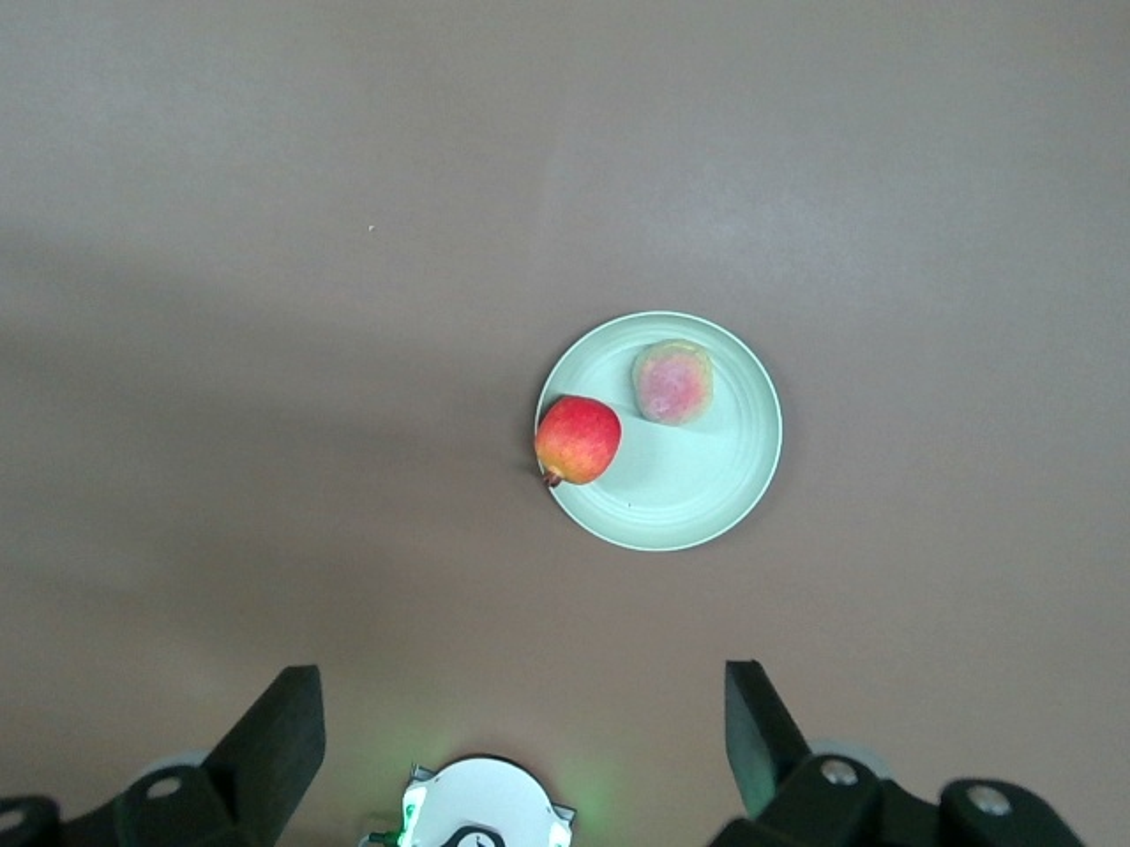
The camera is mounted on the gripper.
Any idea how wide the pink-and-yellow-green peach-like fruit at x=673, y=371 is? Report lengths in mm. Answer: Probably around 68 millimetres.
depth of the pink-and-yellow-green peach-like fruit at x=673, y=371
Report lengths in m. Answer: 0.577 metres.
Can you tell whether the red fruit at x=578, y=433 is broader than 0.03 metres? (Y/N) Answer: Y
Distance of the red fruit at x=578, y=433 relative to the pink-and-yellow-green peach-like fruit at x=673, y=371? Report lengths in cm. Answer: About 9.6 centimetres apart.
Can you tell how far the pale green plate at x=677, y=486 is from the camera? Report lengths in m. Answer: Estimated at 0.655 metres.
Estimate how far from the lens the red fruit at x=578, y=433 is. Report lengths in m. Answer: I'd estimate 0.582 metres.
